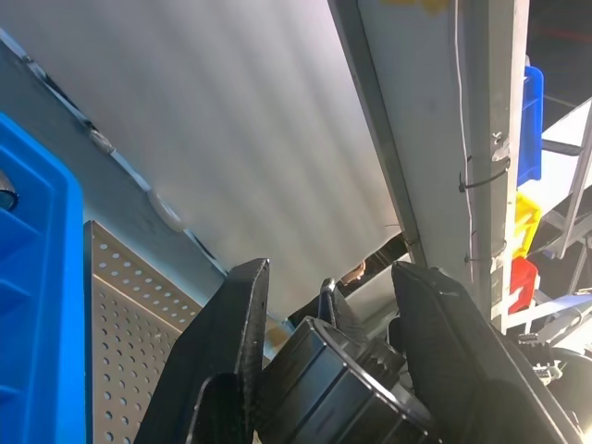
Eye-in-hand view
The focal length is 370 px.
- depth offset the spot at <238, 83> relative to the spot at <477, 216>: 165 mm.
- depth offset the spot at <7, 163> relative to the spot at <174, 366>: 179 mm.
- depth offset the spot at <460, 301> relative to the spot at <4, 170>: -167 mm.
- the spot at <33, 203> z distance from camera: 244 mm.
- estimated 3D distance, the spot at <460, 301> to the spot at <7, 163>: 288 mm.
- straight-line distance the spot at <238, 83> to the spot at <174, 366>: 619 mm.
